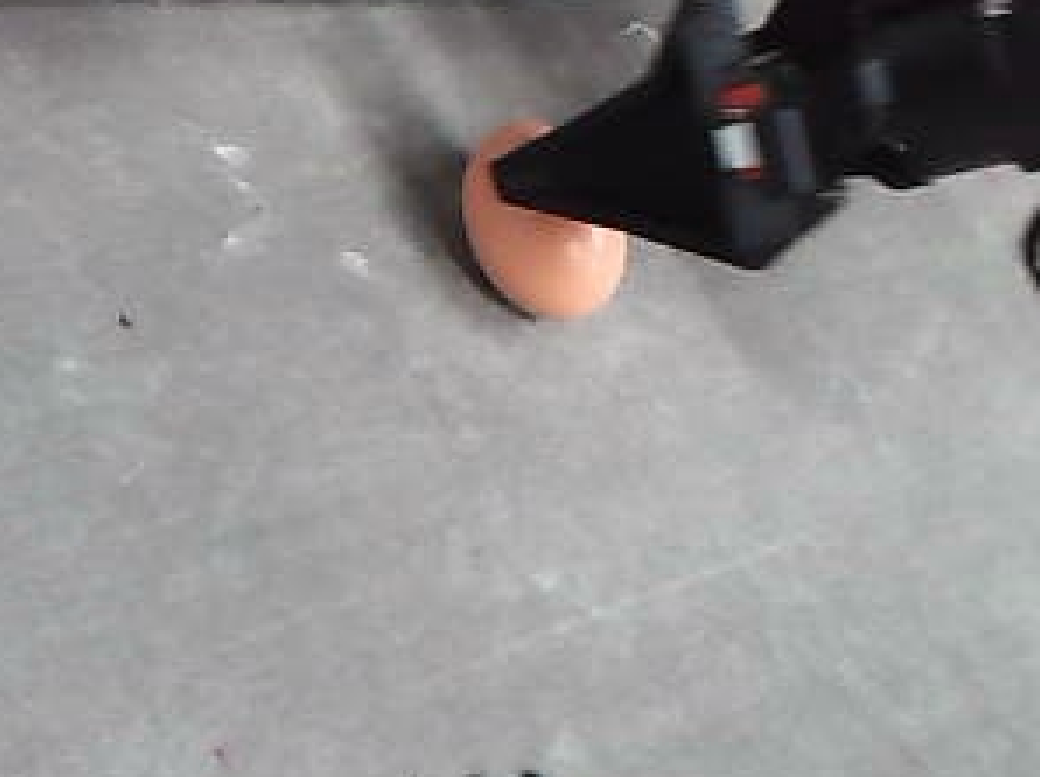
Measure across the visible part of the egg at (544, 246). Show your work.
Real size ≈ 5.5 cm
Opposite edges: (475, 152), (592, 310)
Size in the image = sqrt((592 - 475)^2 + (310 - 152)^2) = 197 px
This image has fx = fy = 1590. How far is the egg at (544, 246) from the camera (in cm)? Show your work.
Distance = focal length * real size / size in the image = 1590 * 5.5 / 197 = 44.4 cm
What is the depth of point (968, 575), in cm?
49.5
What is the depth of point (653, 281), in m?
0.493
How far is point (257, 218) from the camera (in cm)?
42.4
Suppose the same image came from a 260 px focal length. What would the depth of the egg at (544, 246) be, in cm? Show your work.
Distance = focal length * real size / size in the image = 260 * 5.5 / 197 = 7.3 cm
